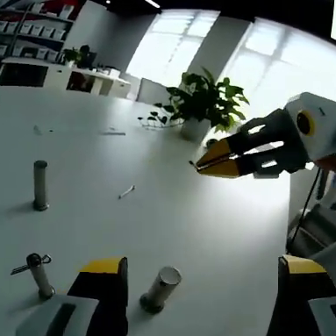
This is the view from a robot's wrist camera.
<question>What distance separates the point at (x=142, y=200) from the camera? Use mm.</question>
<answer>About 328 millimetres.</answer>
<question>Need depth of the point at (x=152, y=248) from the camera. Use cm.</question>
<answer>About 23.7 centimetres.</answer>
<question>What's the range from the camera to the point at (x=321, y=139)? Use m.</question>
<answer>About 0.130 metres.</answer>
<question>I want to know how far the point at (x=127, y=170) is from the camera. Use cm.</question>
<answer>About 40.1 centimetres.</answer>
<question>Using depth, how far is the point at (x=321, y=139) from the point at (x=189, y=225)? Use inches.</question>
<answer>About 9.8 inches.</answer>
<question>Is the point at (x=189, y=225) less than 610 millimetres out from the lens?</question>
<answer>Yep.</answer>
